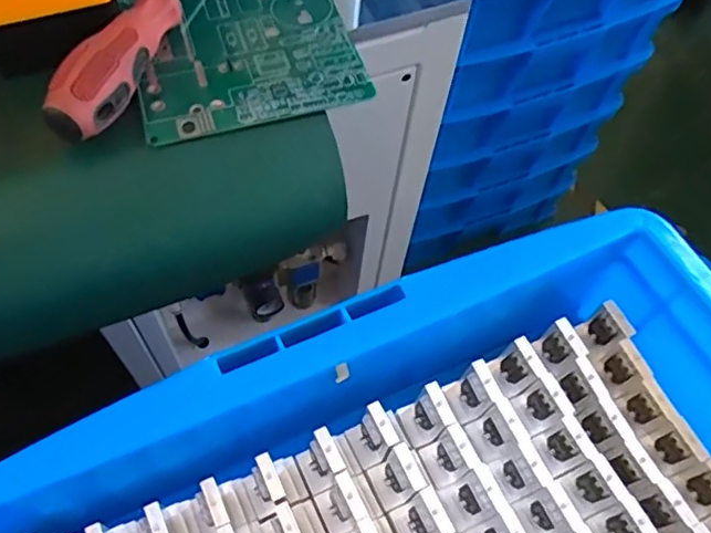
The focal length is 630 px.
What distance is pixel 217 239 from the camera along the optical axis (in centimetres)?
34.2

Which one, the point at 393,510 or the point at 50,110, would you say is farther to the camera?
the point at 393,510

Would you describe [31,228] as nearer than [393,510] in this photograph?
Yes

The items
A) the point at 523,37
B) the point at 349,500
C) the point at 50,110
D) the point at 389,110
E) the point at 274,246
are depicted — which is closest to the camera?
the point at 50,110

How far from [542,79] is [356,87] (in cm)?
72.0

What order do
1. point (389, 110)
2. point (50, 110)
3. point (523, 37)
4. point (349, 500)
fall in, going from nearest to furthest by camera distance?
1. point (50, 110)
2. point (349, 500)
3. point (389, 110)
4. point (523, 37)

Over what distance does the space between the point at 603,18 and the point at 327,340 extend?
0.79 meters

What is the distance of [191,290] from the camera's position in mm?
360

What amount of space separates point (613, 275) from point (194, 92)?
276 millimetres

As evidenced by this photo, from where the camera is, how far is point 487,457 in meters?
0.38

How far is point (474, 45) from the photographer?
0.85m

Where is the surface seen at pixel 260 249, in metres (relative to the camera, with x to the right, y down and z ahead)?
(-0.055, -0.010, 0.358)

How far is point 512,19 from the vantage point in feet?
2.75

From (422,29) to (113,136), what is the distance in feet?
1.07

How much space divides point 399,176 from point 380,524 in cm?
44.8

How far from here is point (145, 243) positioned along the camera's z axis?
1.086ft

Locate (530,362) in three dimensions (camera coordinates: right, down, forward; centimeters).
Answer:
(10.0, 5.6, 37.4)

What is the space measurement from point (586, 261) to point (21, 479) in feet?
1.06

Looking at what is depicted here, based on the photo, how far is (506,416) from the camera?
13.99 inches

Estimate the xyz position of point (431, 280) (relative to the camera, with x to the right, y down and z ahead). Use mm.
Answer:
(41, 8, 350)

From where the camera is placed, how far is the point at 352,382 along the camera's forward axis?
0.36 meters

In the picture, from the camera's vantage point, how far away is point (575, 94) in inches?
41.37
